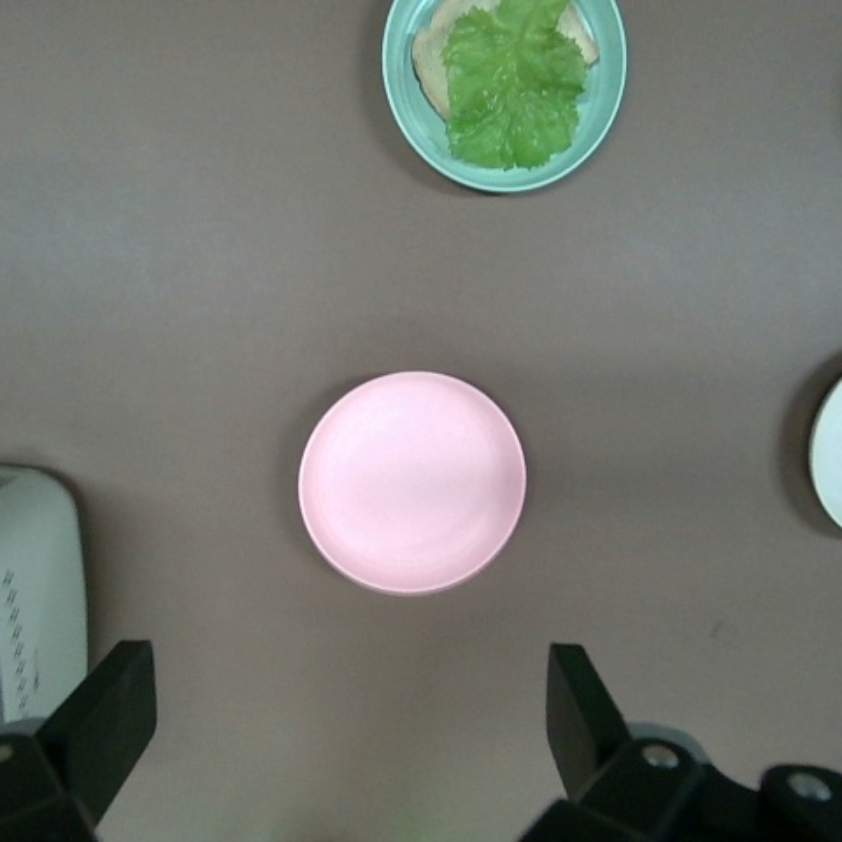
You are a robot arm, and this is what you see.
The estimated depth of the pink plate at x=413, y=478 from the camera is 61.2 centimetres.
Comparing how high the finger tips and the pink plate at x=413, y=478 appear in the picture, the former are lower.
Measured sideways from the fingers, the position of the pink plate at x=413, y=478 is 2.7 centimetres to the right.
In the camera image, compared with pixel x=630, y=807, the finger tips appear higher.
